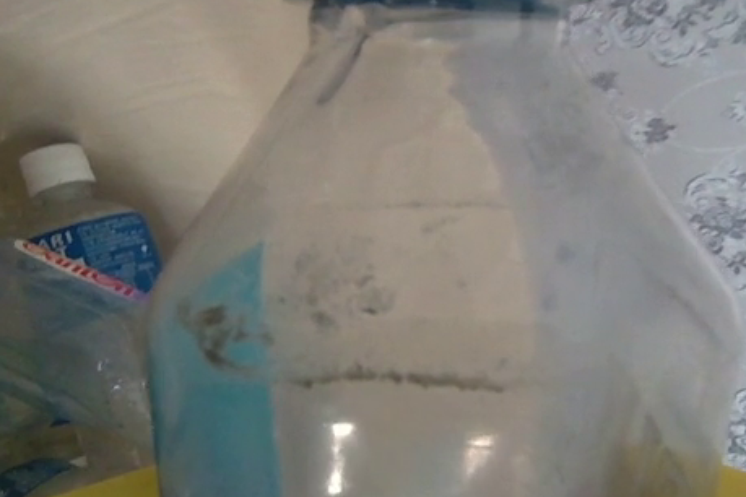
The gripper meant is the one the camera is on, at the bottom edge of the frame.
(1) Along the gripper's pointing direction, would the white-capped bottle at (x=82, y=247) lie beyond a 8 centimetres advance?
Options: No | Yes
Solution: Yes
(2) How far across, left or right, is the white-capped bottle at (x=82, y=247) from the jaws?
Options: right: 16.0 centimetres | left: 16.0 centimetres
Solution: left: 16.0 centimetres
